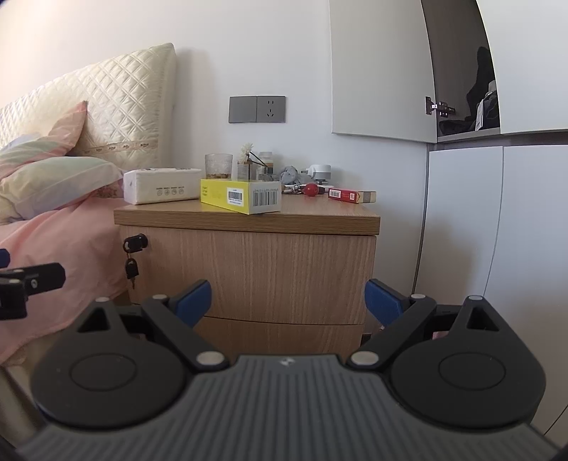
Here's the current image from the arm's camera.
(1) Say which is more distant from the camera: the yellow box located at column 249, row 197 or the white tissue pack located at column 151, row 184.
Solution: the white tissue pack
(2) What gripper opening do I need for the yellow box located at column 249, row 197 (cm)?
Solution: 4.0 centimeters
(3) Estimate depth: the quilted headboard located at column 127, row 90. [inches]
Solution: 23.7 inches
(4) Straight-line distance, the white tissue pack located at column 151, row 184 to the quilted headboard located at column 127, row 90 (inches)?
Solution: 17.9 inches
